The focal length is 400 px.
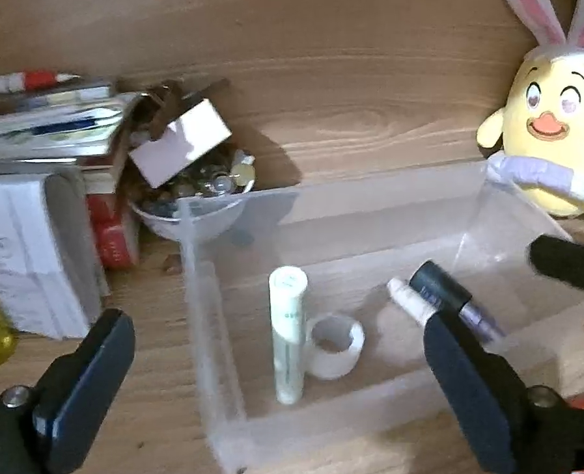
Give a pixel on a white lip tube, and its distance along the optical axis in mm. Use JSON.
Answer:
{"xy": [403, 298], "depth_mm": 281}

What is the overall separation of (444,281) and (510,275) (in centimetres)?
8.4

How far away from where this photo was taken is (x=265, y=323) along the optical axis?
280mm

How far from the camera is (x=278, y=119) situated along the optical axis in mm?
370

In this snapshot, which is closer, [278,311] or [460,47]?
[278,311]

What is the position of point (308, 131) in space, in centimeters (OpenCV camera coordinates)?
(1.6, -10.4, 38.5)

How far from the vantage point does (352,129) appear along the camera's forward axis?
39.6 cm

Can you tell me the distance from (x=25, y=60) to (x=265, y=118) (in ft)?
0.760

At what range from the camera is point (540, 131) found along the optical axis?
0.329 meters

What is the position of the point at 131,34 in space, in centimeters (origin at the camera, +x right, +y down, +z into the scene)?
(-13.3, -16.7, 28.2)

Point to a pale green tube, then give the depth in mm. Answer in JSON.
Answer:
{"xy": [288, 335], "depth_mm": 174}

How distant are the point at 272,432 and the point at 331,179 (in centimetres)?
30.9

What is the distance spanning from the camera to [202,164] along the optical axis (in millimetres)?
319

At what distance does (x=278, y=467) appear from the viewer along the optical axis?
0.201 m

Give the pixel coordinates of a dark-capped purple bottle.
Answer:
(452, 302)

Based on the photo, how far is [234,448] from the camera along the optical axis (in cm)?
16.1

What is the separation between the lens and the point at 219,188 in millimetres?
307

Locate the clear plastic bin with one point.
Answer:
(209, 305)

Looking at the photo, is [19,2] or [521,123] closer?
[19,2]

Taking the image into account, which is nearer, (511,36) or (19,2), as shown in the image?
(19,2)

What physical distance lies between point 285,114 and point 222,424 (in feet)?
0.966
